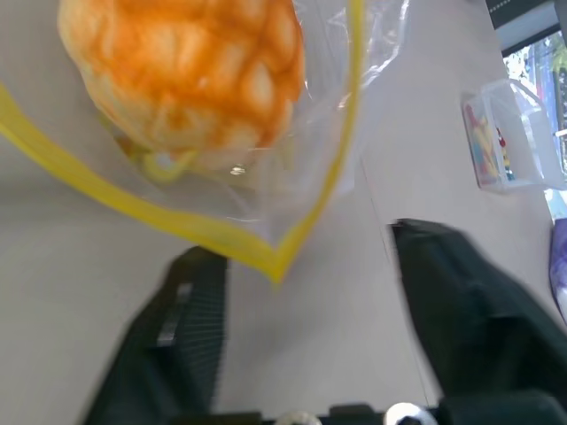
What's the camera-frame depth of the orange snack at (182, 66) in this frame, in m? 0.090 m
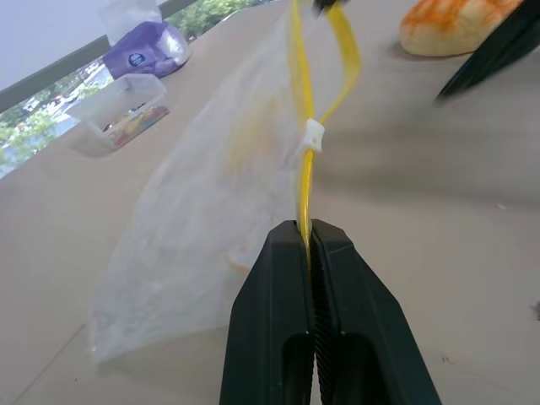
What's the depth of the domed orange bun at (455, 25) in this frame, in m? 0.246 m
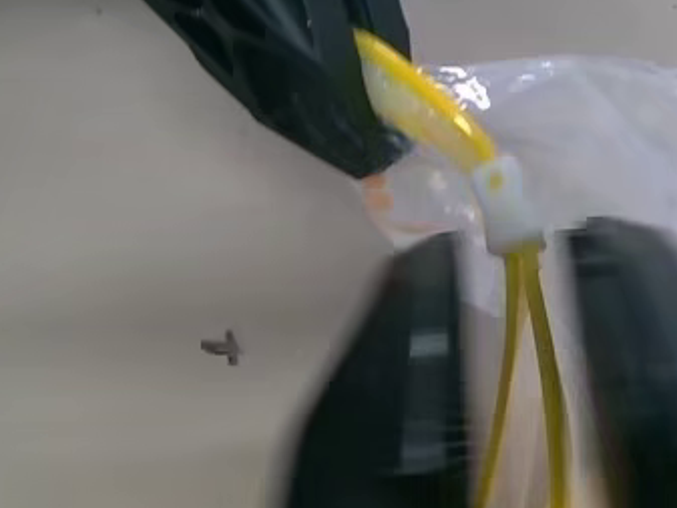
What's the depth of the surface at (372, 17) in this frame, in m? 0.099 m
